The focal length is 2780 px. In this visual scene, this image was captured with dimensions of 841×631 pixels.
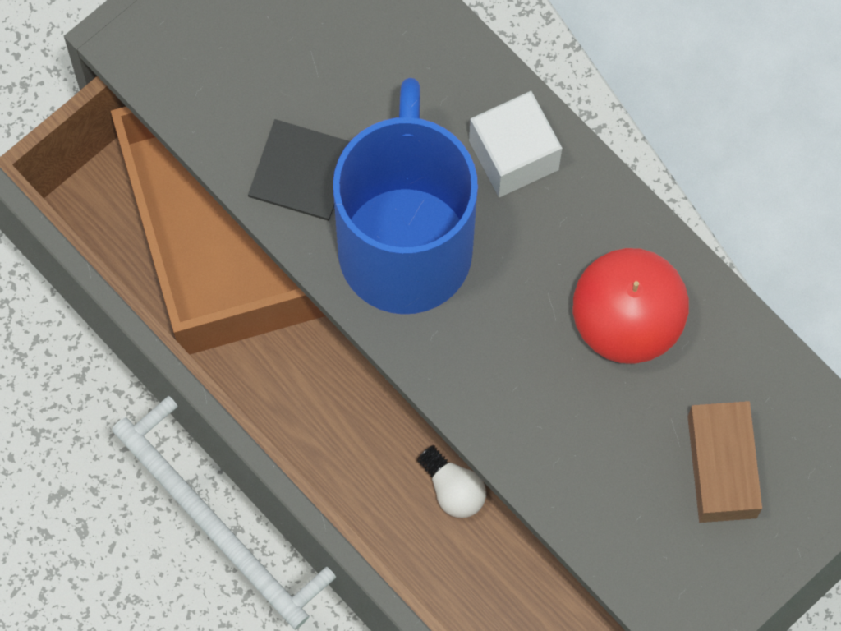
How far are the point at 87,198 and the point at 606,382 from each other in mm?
339

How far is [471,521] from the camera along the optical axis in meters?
1.551

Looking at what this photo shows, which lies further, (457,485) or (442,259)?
(457,485)

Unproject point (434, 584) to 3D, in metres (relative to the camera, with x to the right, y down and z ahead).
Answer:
(0.008, 0.149, 1.540)

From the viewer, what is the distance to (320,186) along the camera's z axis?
149.2 cm

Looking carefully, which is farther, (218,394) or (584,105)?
(584,105)

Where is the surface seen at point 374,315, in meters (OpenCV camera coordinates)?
(-0.024, 0.000, 1.474)

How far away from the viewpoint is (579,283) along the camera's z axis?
1443mm

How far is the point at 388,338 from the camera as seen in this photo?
1471 millimetres

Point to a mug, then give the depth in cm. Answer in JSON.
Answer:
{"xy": [405, 207], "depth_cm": 148.8}

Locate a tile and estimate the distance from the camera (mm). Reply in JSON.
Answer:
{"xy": [298, 170], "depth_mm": 1494}

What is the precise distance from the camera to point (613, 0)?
2.589m

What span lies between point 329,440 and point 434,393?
121 millimetres

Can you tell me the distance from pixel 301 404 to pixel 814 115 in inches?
43.34

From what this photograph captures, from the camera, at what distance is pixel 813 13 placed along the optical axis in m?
2.586

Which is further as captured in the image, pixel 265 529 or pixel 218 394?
pixel 265 529

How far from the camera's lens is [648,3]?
8.492 feet

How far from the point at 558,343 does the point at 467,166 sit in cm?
12.8

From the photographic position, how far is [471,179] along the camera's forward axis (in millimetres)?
1389
